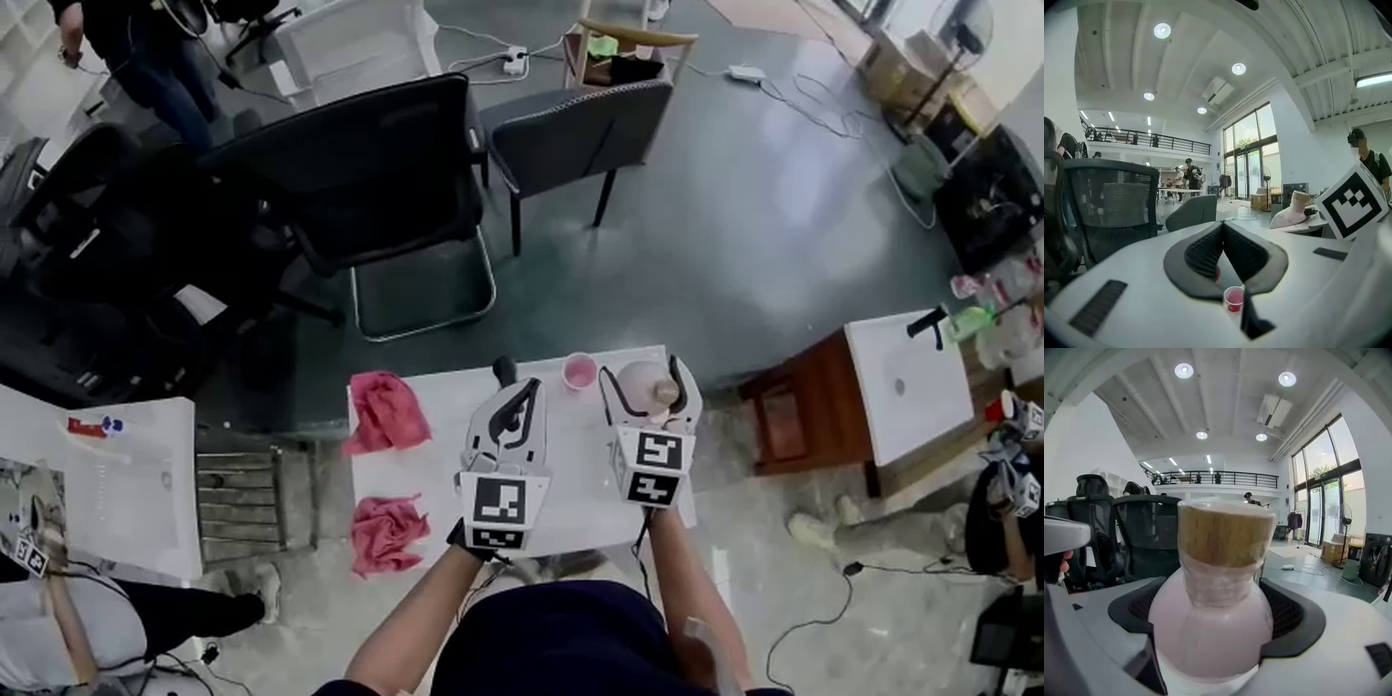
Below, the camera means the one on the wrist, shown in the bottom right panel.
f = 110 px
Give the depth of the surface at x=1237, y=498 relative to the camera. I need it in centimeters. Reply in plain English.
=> I'd estimate 542 cm.
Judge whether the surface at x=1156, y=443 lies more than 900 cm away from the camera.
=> Nope
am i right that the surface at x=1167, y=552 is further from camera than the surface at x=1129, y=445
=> Nope
